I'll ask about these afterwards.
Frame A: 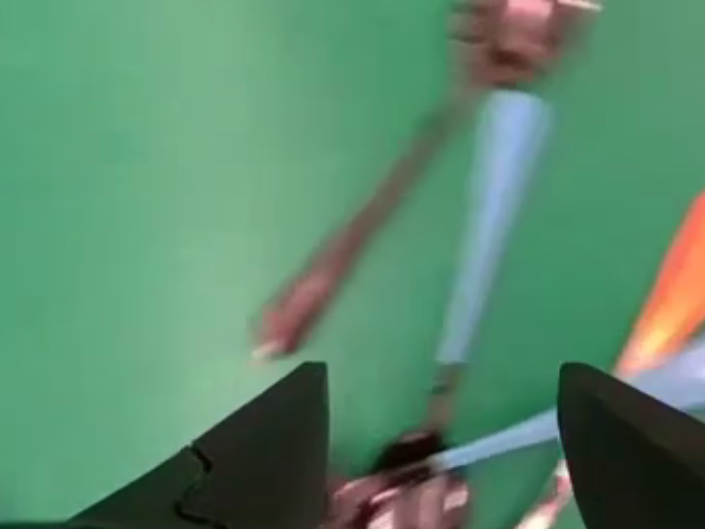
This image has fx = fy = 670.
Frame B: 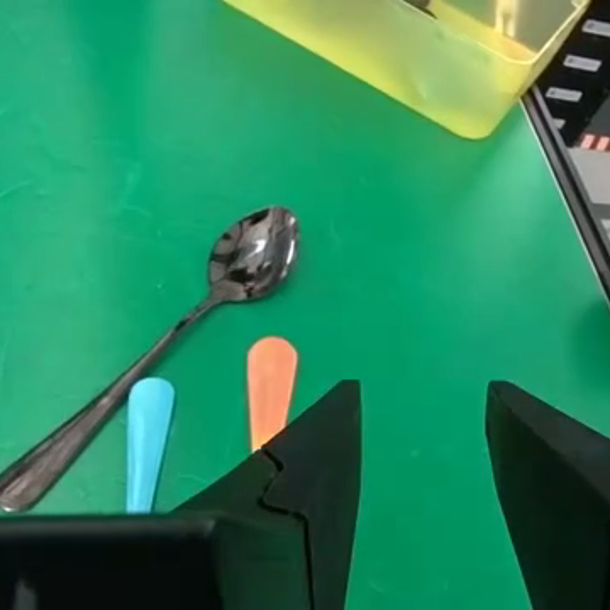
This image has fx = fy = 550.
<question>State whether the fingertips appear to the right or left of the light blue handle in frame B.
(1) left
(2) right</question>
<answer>2</answer>
